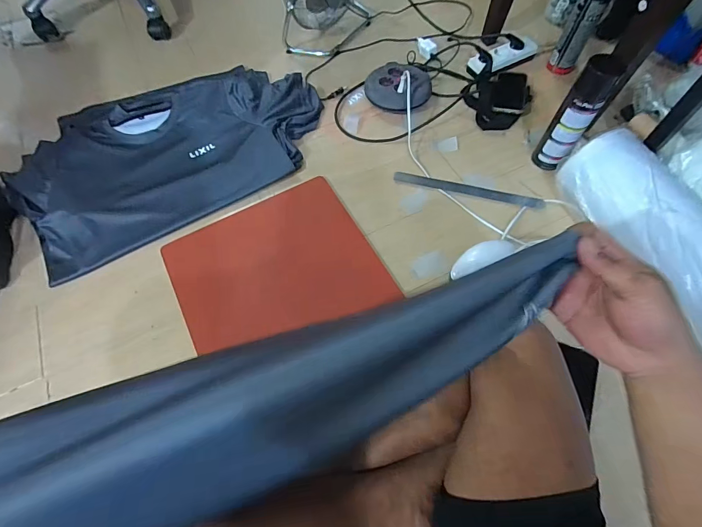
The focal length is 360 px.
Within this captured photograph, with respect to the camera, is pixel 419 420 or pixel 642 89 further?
pixel 642 89

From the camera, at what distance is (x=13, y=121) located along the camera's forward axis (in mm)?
938

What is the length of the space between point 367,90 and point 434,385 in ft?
2.653

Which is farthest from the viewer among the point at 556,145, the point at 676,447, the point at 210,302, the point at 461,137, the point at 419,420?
the point at 461,137

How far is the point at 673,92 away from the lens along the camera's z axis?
28.43 inches

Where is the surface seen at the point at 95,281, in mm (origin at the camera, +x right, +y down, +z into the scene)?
(-504, 35, 708)

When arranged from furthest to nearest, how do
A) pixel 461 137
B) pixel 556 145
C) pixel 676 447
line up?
pixel 461 137, pixel 556 145, pixel 676 447

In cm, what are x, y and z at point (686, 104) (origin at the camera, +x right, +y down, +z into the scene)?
(61.5, -29.2, 65.6)

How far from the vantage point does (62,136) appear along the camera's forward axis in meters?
0.871

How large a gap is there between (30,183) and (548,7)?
4.698 feet

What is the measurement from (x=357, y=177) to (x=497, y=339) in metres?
0.609

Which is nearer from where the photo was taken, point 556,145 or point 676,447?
point 676,447

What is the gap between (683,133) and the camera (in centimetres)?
73.0

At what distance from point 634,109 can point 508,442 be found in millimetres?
796

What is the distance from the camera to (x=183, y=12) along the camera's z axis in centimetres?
113.1

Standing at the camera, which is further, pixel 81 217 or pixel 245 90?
pixel 245 90

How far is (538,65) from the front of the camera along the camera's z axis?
0.974 m

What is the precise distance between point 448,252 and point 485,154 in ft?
0.951

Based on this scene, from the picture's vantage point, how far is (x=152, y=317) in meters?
0.680

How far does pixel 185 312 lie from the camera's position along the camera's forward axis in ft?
2.211

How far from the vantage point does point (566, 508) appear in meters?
0.429

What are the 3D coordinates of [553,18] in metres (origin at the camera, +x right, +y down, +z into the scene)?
(0.593, -0.715, 1.047)

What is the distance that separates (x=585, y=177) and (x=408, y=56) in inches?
22.67
